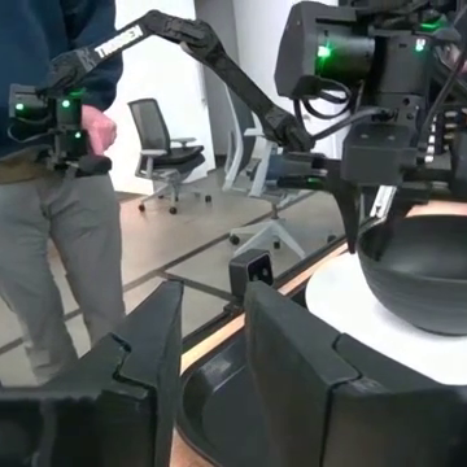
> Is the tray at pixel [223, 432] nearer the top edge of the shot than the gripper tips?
no
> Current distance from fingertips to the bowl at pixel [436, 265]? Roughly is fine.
~40 centimetres
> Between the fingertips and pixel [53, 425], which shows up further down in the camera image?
pixel [53, 425]
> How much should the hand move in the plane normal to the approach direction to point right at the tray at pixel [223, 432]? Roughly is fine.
right: 2 centimetres / down: 19 centimetres
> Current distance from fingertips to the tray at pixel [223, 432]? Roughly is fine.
~24 centimetres
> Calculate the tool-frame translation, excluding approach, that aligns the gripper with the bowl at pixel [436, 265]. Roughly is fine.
right: 24 centimetres / down: 12 centimetres
